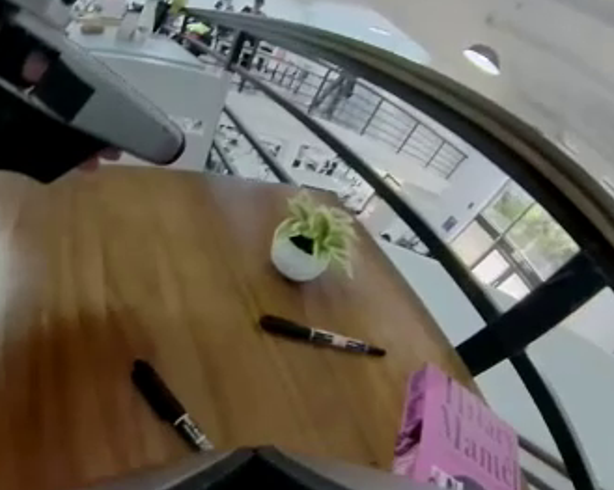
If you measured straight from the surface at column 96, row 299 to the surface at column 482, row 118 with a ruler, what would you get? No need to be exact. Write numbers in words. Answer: Five hundred forty-seven millimetres
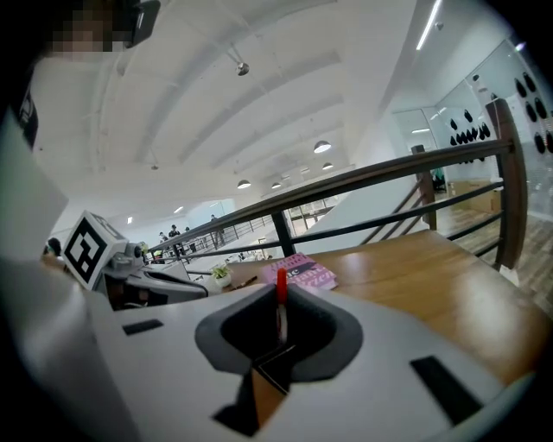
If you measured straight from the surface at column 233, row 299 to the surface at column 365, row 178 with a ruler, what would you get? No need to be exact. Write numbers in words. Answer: Five hundred sixty-two millimetres
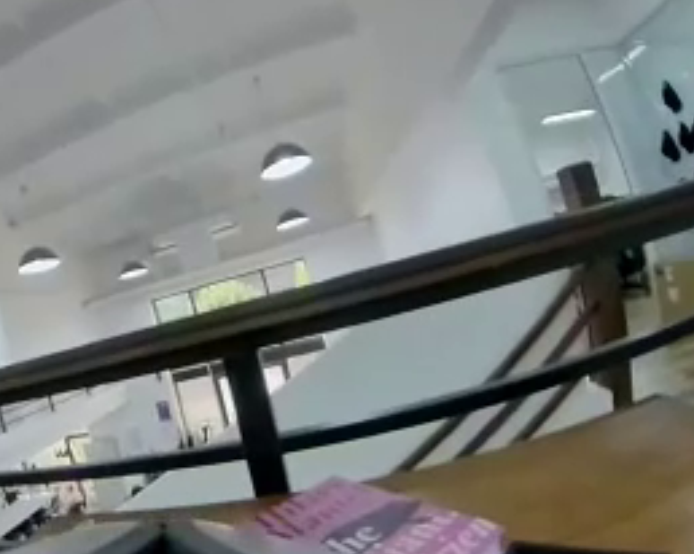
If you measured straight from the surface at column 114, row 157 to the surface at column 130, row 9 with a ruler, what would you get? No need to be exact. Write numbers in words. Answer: Two thousand ninety-three millimetres
